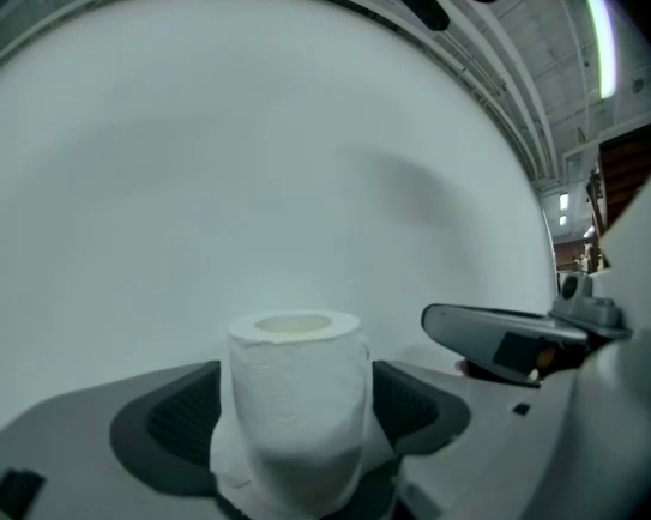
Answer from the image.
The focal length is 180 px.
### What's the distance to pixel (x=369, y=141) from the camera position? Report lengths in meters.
0.207 meters

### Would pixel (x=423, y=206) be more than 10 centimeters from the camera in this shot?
Yes

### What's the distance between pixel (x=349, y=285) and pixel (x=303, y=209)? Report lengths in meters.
0.077 meters

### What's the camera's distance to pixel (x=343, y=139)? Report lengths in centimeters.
18.9 centimeters

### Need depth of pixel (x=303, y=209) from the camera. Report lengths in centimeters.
15.1 centimeters

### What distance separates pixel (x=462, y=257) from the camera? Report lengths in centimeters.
24.5 centimeters

